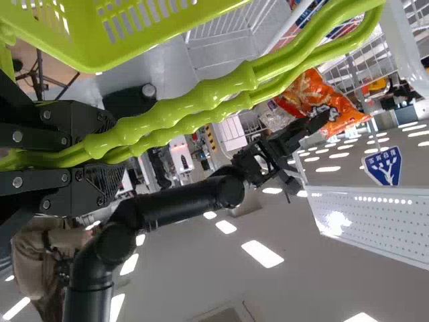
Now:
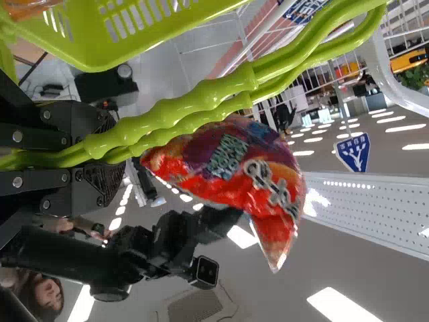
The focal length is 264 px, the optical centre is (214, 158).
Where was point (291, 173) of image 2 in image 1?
moved
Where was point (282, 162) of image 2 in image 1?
moved
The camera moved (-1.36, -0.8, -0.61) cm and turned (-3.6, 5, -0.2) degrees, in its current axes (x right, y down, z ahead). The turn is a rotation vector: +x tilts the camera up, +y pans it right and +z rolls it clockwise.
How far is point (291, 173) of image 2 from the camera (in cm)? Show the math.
Match in image 1: it moved, so can't triangulate
Estimated depth ≈ 25.1 cm
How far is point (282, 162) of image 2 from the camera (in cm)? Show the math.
Match in image 1: it moved, so can't triangulate
Estimated depth ≈ 24.8 cm
